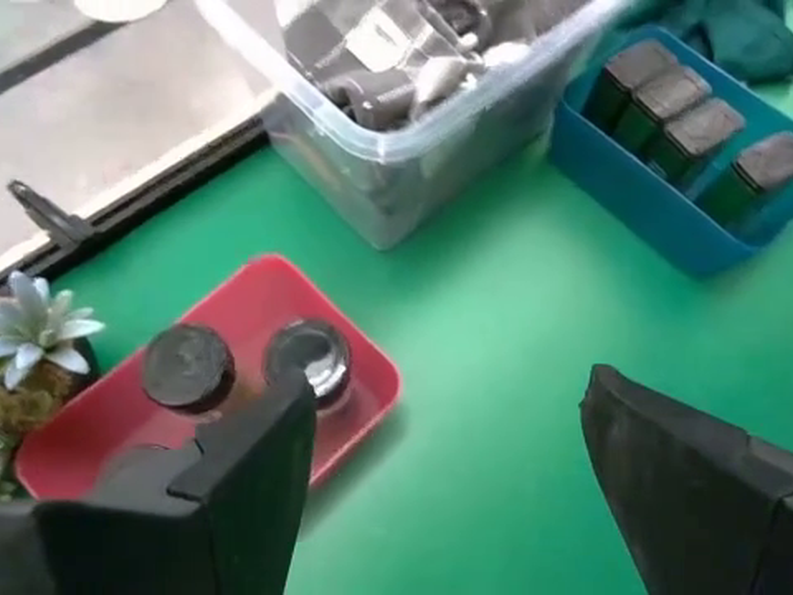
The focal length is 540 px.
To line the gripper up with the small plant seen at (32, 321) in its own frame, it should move 208 mm left and 52 mm down.
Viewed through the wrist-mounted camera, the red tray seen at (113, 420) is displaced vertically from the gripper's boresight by 125 mm down.
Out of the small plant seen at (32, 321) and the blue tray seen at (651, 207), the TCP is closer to the small plant.
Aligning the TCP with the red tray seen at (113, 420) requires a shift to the left.
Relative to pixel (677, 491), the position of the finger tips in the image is higher.
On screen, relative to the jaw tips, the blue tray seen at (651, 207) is higher.
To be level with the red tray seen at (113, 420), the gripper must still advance 186 mm.
